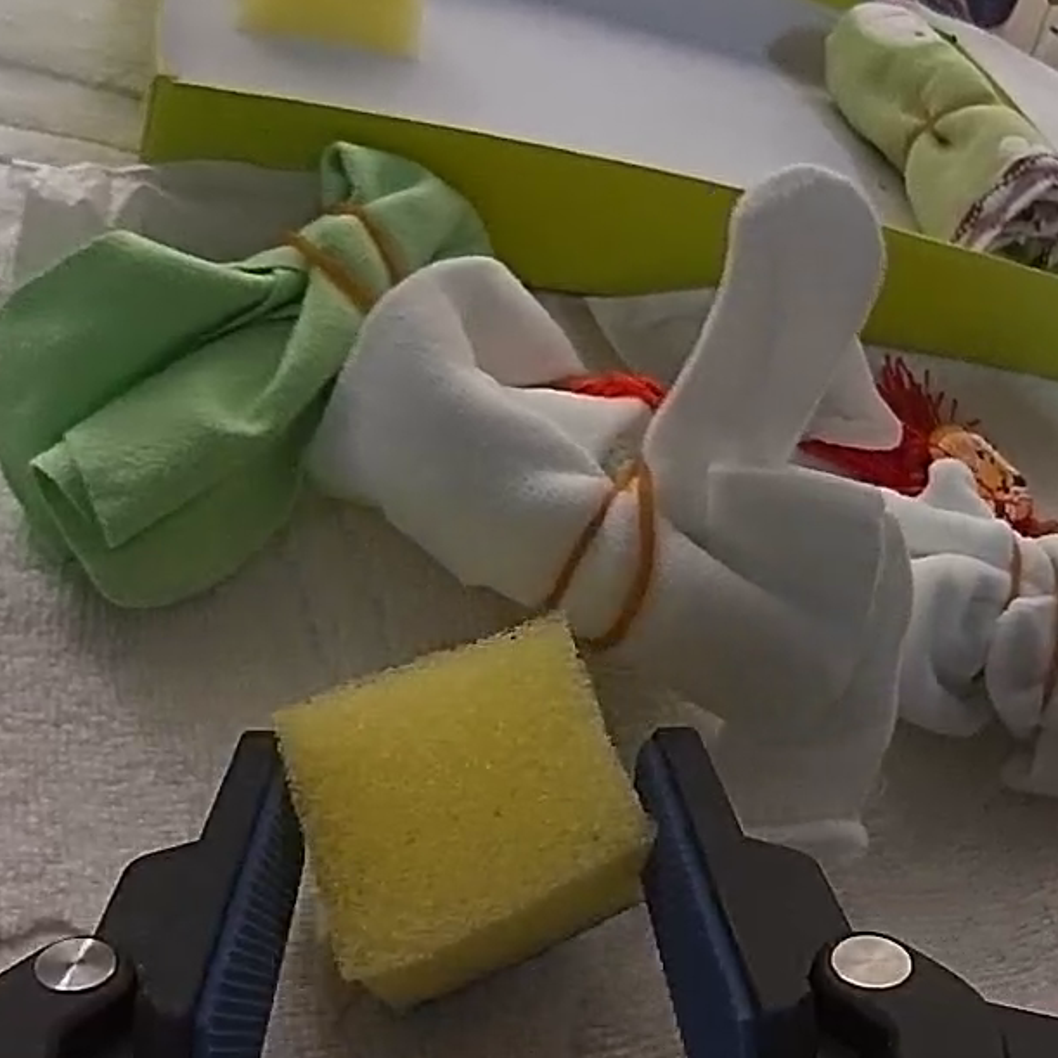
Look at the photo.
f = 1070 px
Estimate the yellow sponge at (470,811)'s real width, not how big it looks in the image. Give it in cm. 3.3 cm
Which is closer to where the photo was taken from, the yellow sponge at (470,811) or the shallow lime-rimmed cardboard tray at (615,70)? the yellow sponge
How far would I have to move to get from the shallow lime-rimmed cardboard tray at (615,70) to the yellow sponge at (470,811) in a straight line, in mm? 234 mm
